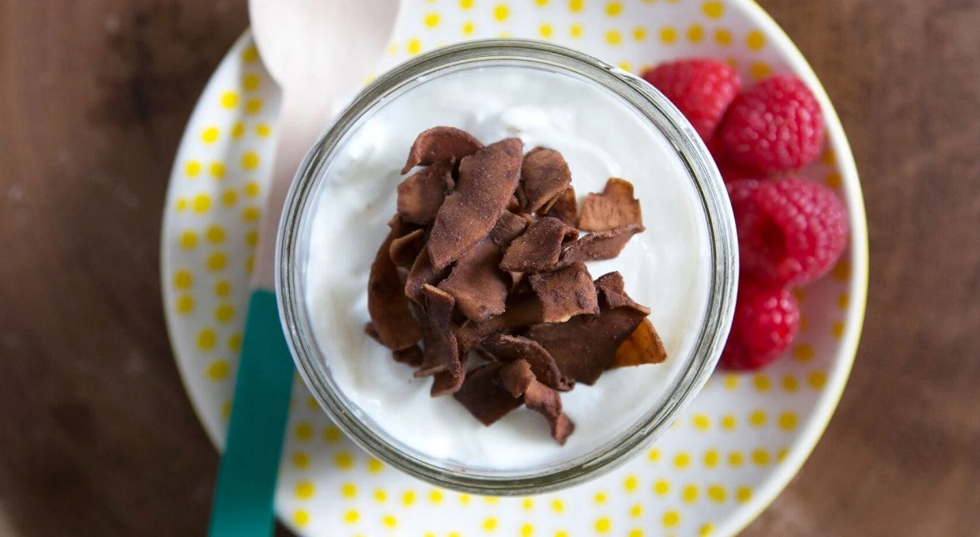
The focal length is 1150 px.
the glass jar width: 8 cm
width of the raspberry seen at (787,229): 2 cm
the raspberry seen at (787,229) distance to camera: 23 cm
